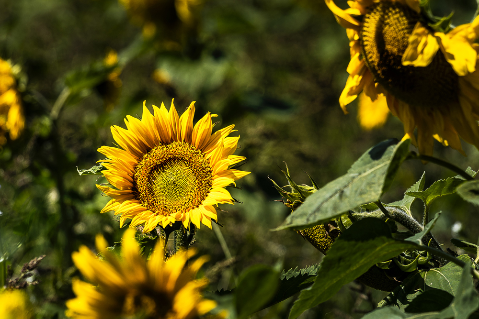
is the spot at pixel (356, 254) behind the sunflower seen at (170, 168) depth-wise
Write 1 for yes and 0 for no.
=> 0
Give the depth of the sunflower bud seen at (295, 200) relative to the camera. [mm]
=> 581 millimetres
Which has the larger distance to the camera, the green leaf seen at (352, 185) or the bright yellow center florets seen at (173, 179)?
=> the bright yellow center florets
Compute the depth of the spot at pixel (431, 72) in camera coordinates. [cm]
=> 59.3 centimetres
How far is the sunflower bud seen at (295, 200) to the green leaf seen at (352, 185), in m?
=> 0.070 metres
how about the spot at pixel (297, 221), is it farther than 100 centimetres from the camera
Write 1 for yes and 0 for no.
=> 0
